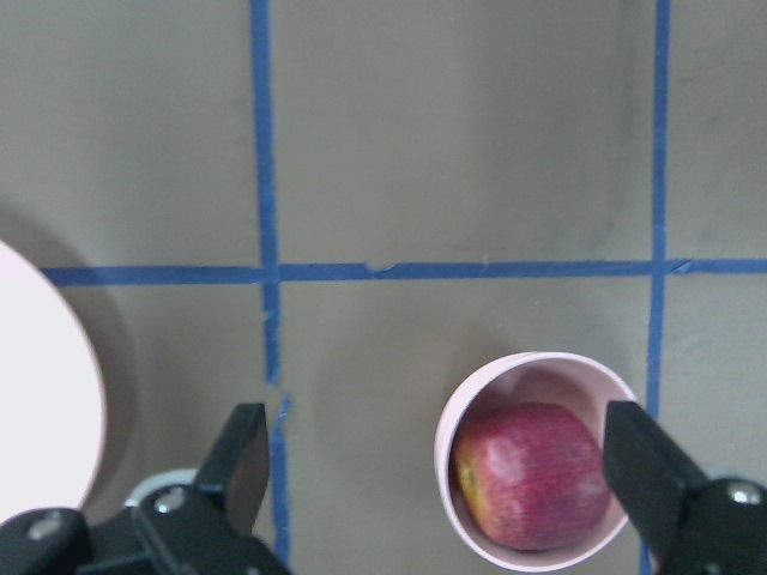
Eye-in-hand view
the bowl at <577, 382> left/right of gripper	right
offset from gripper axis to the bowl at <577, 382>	8.9 centimeters to the right / 4.9 centimeters down
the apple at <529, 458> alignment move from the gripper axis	5.4 centimeters to the right / 7.1 centimeters down
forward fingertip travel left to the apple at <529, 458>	10.9 centimeters
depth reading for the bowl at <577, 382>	31.9 centimeters
